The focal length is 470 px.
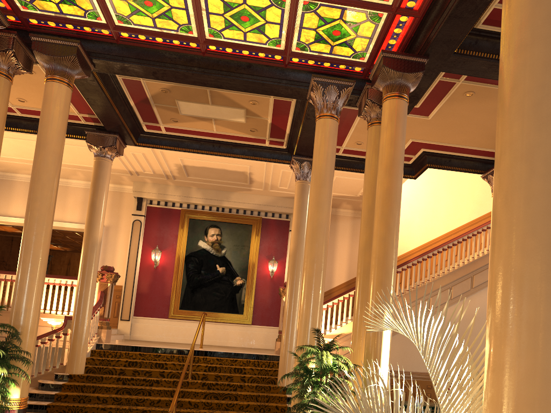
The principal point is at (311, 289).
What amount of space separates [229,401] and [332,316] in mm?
6687

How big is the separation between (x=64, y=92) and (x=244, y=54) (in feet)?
8.65

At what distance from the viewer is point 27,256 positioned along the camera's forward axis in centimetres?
635

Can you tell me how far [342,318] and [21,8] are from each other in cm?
1132

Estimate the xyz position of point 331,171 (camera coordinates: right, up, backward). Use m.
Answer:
(0.27, 1.79, -7.08)

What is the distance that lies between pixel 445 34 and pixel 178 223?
1064 cm

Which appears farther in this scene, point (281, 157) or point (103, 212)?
point (281, 157)

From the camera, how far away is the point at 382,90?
21.5 ft

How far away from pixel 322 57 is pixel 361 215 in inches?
95.6

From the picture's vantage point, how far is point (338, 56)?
6.95m

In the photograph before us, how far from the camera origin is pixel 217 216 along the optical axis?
14.8 m

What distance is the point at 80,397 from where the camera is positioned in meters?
8.66

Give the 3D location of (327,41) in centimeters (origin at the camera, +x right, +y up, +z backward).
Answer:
(17, 352, -662)

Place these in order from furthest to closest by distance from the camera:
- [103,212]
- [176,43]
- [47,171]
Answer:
[103,212] > [176,43] > [47,171]

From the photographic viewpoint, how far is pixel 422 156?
10341 mm

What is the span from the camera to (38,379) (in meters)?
9.26

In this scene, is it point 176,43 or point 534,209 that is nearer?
point 534,209

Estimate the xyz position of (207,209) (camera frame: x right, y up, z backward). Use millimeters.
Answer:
(-3371, 2539, -14874)

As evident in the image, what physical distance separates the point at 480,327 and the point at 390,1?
8413mm

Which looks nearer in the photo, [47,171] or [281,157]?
[47,171]

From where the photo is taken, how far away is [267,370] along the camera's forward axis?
10.3 metres

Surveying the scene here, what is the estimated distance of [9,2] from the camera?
20.4ft

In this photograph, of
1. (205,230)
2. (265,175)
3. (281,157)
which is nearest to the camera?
(281,157)
